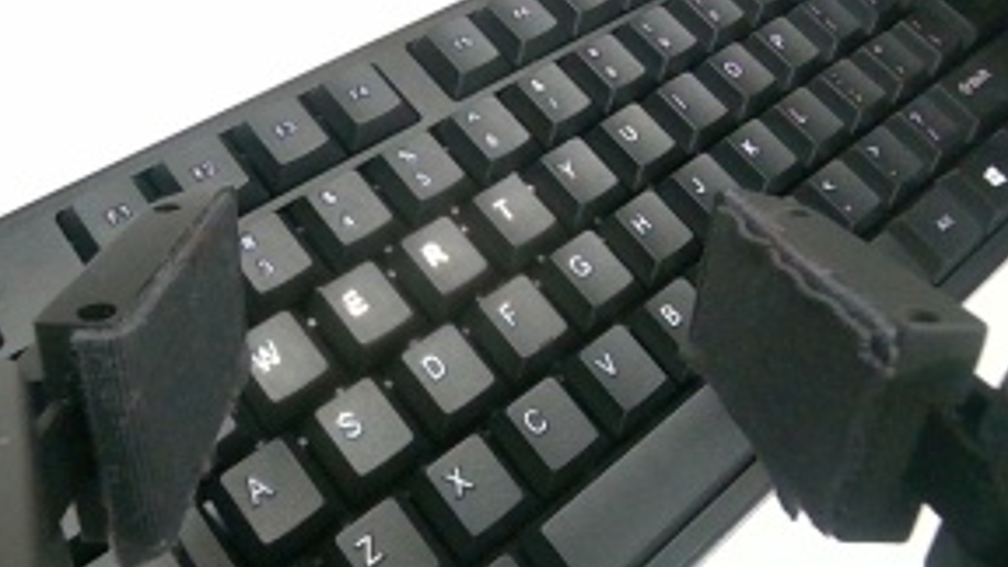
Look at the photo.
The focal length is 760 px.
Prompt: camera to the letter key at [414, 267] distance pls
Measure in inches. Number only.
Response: 5.8

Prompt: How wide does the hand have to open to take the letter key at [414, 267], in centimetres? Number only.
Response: 1.5

